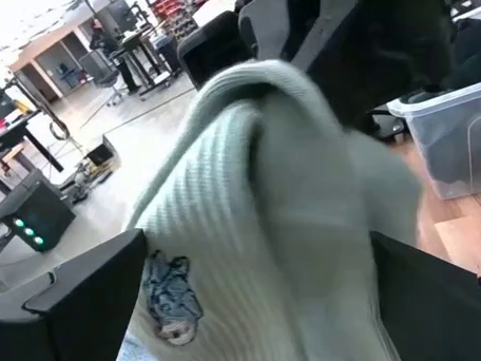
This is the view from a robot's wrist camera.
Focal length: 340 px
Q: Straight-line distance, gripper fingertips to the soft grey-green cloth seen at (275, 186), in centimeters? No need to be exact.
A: 3 centimeters
